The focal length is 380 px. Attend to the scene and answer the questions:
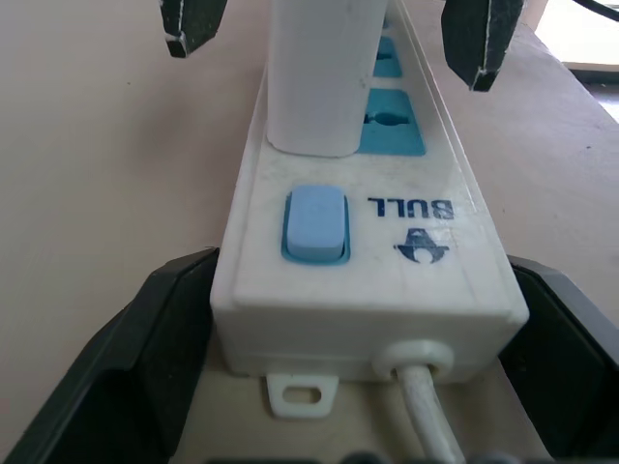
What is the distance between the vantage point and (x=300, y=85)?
0.082 m

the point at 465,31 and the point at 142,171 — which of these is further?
the point at 142,171

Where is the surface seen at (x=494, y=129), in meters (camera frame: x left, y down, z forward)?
(-0.081, -0.046, 0.166)

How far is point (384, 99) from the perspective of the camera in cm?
11.3

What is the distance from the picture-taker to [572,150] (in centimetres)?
15.7

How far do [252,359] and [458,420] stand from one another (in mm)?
48

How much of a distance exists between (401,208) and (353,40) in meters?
0.036

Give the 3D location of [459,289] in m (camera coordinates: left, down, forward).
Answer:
(-0.027, 0.010, 0.069)

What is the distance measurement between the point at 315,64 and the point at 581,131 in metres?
0.148

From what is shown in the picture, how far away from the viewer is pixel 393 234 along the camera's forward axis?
0.077 metres

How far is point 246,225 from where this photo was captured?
78 mm

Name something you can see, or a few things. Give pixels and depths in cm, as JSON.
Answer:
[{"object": "blue switch", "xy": [312, 224], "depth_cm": 7.3}]

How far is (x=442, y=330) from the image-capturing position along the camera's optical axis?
0.070 m

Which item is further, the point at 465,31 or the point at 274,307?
the point at 465,31

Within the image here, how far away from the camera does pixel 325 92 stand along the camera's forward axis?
8.2 cm

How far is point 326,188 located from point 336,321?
0.028 meters

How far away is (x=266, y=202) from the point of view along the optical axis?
82 millimetres

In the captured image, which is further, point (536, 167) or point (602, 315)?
point (536, 167)
